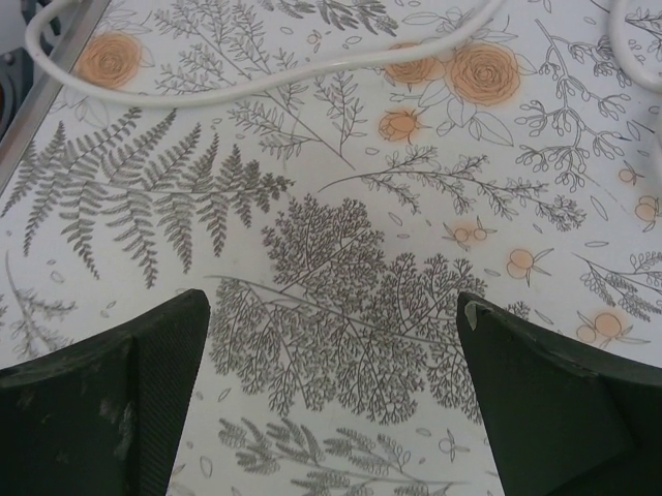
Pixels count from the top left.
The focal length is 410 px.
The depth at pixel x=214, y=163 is 0.219 meters.
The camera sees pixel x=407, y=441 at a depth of 0.180 meters.
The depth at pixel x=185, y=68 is 0.235 meters.
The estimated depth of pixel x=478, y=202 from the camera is 0.204 meters.
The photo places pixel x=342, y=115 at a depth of 0.221 meters.
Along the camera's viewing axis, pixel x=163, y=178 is 0.219 meters out.
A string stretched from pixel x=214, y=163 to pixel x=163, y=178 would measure 0.029 meters.
